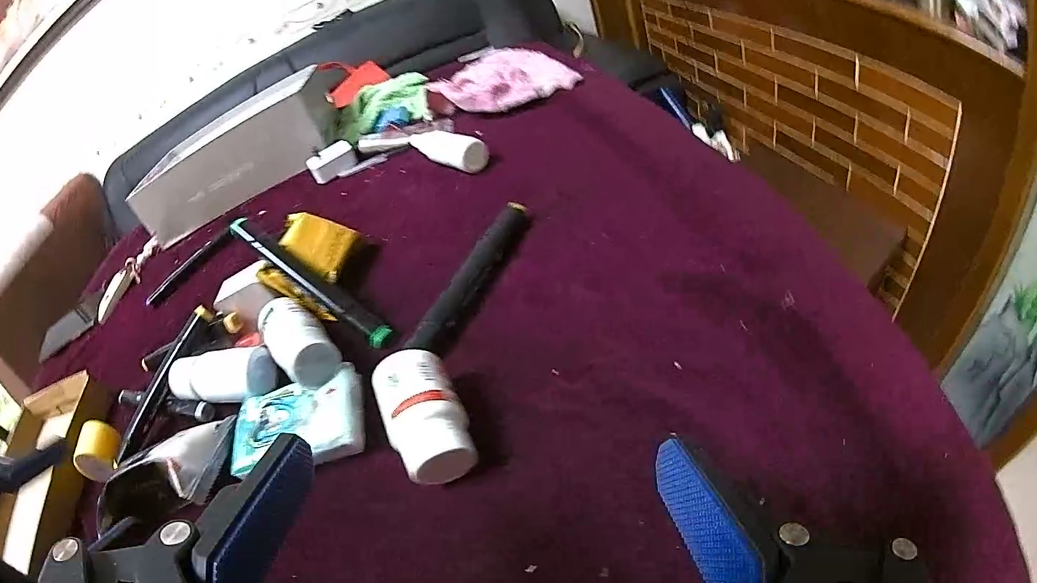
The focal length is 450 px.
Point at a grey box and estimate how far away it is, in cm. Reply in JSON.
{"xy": [228, 168], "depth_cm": 46.3}
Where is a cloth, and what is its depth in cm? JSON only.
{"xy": [650, 313], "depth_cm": 21.9}
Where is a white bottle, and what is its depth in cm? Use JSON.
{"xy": [424, 408], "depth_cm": 18.3}
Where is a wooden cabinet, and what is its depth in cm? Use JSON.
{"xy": [832, 81], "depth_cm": 51.1}
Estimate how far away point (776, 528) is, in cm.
6.5
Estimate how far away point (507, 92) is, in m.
0.426
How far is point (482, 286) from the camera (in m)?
0.271
